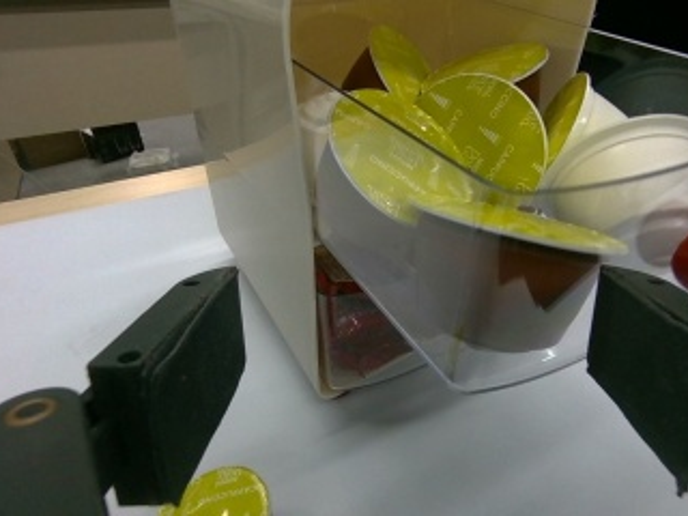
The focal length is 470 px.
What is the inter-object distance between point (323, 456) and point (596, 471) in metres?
0.12

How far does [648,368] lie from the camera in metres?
0.08

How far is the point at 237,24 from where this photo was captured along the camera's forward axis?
156 millimetres

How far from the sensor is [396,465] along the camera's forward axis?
0.21 m

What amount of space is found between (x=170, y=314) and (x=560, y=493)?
0.618 ft

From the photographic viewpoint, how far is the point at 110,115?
1492 mm

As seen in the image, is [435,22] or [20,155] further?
[20,155]

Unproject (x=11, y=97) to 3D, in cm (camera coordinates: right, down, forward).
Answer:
(-92.1, -44.7, 136.9)

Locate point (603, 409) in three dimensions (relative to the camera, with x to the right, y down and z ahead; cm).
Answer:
(13.0, 7.6, 22.3)

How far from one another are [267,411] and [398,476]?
0.233 feet

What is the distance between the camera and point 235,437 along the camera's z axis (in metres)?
0.22

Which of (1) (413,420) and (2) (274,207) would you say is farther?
(1) (413,420)

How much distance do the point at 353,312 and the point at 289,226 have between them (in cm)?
4.5

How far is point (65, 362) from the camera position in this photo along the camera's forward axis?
0.26 metres

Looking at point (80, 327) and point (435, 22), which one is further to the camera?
point (80, 327)

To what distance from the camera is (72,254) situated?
1.139 ft

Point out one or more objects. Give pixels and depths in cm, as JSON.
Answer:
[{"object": "loose capsule", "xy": [218, 495], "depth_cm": 16.3}]

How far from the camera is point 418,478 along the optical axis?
201mm
